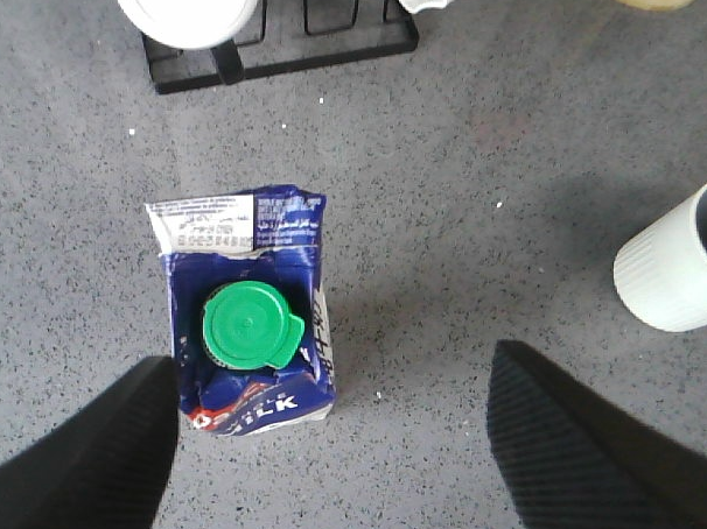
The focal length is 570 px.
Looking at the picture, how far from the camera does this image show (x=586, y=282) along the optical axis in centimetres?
44.1

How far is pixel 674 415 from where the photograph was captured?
411 mm

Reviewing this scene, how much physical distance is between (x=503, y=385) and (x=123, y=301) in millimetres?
347

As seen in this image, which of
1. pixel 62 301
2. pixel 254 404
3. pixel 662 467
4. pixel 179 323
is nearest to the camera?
pixel 662 467

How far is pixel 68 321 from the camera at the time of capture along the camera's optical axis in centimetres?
39.1

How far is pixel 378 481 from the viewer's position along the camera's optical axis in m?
0.378

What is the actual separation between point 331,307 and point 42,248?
0.208m

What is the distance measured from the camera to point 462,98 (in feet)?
1.609

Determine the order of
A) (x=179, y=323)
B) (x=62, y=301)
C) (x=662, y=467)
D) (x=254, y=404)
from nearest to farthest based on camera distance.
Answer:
(x=662, y=467) → (x=179, y=323) → (x=254, y=404) → (x=62, y=301)

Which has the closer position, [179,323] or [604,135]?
[179,323]

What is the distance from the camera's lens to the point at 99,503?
78 mm

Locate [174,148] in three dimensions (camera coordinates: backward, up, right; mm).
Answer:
(-444, 91, -140)

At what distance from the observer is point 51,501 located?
2.63 inches

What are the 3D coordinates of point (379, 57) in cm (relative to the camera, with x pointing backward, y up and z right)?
(-49.5, 18.1, 2.3)

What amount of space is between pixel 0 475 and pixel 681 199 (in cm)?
52.2

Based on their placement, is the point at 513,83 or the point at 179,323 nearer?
the point at 179,323

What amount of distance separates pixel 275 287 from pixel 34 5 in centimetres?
41.9

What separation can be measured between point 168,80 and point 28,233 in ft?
0.514

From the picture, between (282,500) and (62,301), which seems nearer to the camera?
(282,500)

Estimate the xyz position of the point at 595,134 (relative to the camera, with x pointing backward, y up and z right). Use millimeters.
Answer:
(-494, 112, 209)

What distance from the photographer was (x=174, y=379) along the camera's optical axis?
0.352 ft

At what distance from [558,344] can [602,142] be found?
0.618 feet

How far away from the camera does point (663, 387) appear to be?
41.7 cm
